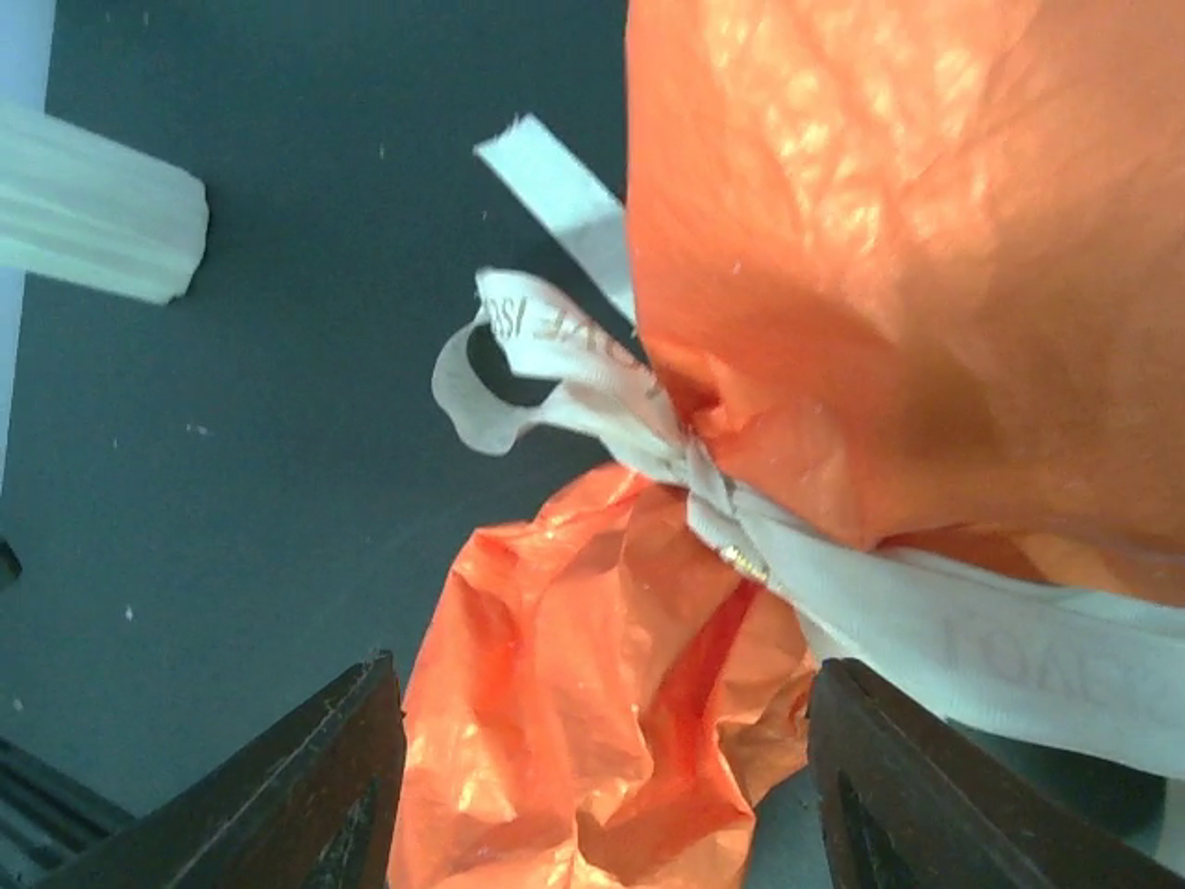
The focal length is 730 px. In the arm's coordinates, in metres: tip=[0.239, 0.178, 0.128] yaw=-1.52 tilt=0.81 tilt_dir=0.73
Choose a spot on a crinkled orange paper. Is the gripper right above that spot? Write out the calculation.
Crinkled orange paper: pixel (606, 699)
Spot straight below the gripper: (763, 651)
Offset right in the picture ≈ -0.026 m
Offset up in the picture ≈ -0.009 m
Picture right, in the arm's axes = (cos(yaw), sin(yaw)) = (cos(-1.52), sin(-1.52)) = (0.051, -0.999)
Picture up, in the arm's axes = (-sin(yaw), cos(yaw)) = (0.999, 0.051)
Move = offset right × picture right + offset up × picture up = -0.026 × (0.051, -0.999) + (-0.009) × (0.999, 0.051) = (-0.010, 0.026) m
New position = tip + move = (0.239, 0.178) + (-0.010, 0.026) = (0.229, 0.204) m
Length of the move = √((-0.010)² + 0.026²) = 0.028 m
Lined up (within 0.02 m)? 0.028 ≥ 0.02, so no
